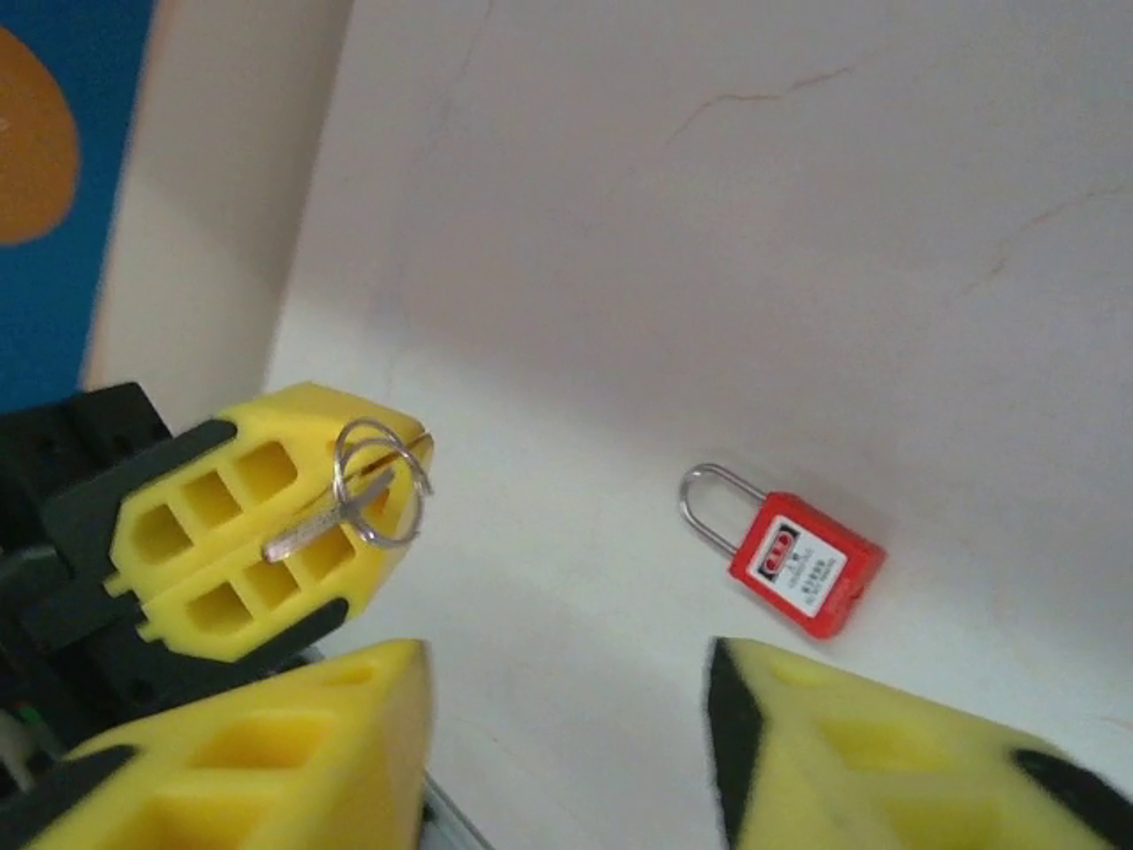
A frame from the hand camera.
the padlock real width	0.04 m
